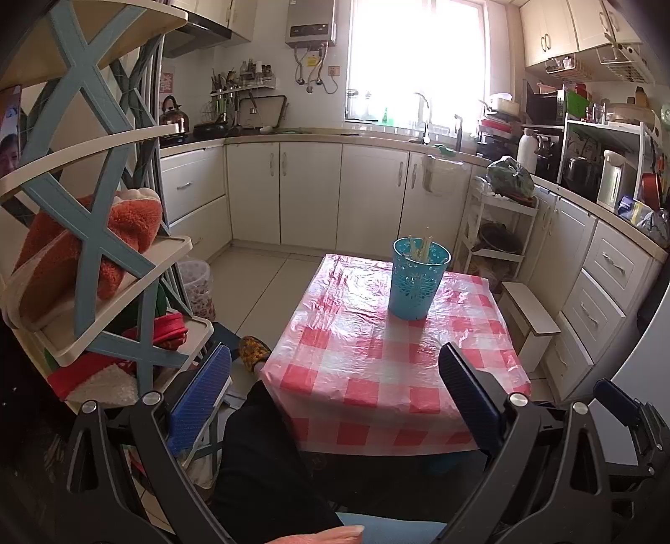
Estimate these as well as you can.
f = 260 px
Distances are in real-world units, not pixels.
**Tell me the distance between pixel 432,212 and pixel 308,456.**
1.346 m

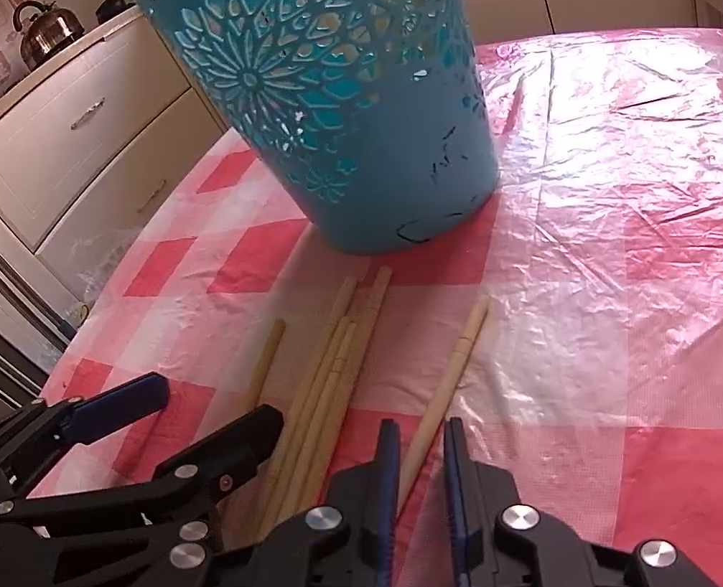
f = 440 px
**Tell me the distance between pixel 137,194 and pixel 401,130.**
1.240 m

